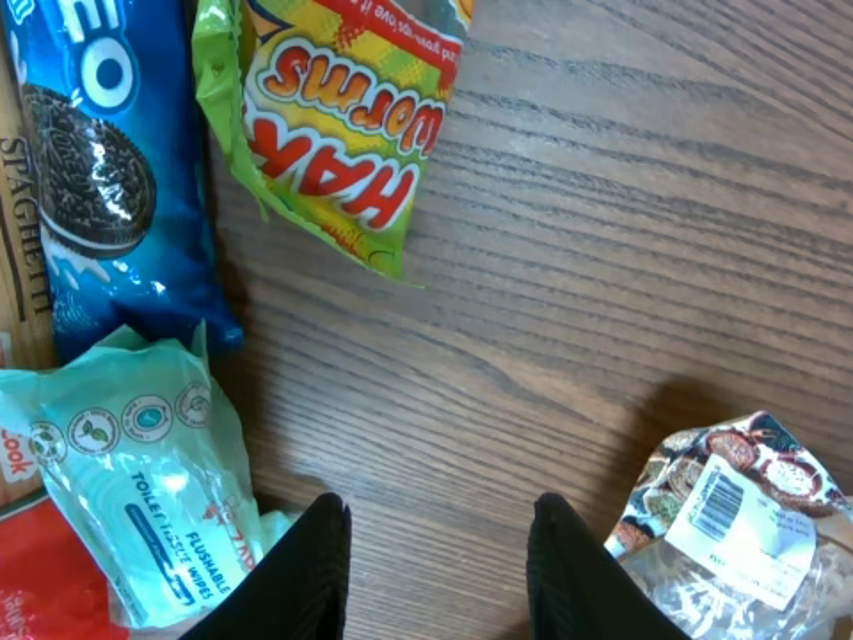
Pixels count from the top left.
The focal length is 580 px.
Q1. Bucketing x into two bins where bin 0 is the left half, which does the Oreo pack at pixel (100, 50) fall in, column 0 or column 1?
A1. Column 0.

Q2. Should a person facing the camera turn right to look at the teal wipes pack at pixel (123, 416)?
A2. Yes.

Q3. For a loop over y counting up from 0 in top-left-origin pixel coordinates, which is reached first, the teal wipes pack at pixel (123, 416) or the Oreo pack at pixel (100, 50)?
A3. The Oreo pack.

